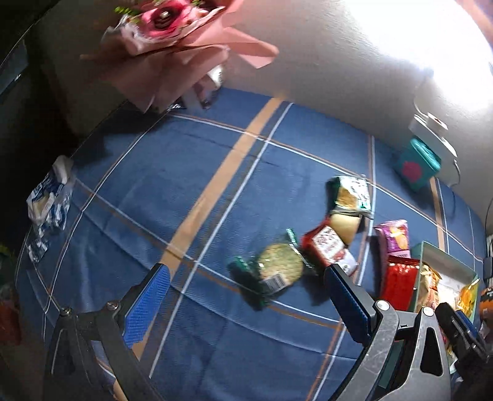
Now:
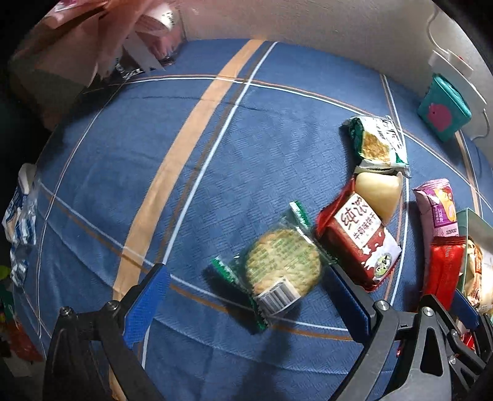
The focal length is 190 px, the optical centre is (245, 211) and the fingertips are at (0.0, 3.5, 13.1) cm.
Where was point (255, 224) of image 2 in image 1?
[264, 239]
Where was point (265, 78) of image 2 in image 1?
[279, 138]
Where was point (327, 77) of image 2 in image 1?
[324, 140]
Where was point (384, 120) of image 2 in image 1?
[358, 178]
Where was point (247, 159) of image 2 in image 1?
[262, 198]
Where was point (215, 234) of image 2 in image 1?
[238, 243]
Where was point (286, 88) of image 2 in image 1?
[293, 148]
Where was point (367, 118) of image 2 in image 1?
[345, 177]
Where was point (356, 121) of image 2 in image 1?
[337, 179]
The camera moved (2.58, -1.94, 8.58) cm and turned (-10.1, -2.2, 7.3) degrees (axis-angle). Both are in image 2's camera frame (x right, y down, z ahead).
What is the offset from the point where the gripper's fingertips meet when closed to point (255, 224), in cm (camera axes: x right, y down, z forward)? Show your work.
Same point in image 1: (264, 239)
Lens distortion: too large to triangulate
Depth by eye ~ 14.5 cm
Right of the camera = (x - centre x) * depth / focal length = (255 - 245) * 14.5 / 190 = 0.8 cm
Down from the camera = (y - centre y) * depth / focal length = (224 - 211) * 14.5 / 190 = 1.0 cm
Offset = (right, down, depth) - fingertips = (0.8, 1.0, 14.5) - (0.0, 3.5, 13.1) = (0.8, -2.5, 1.4) cm
Between the fingers? no
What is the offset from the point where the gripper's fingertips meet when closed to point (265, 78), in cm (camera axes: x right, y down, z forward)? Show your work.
Same point in image 1: (279, 138)
Lens distortion: too large to triangulate
Depth by eye ~ 19.4 cm
Right of the camera ~ 2.4 cm
Down from the camera ~ -16.7 cm
Offset = (right, down, depth) - fingertips = (2.4, -16.7, 19.4) - (0.0, 3.5, 13.1) = (2.4, -20.2, 6.3) cm
Between the fingers? no
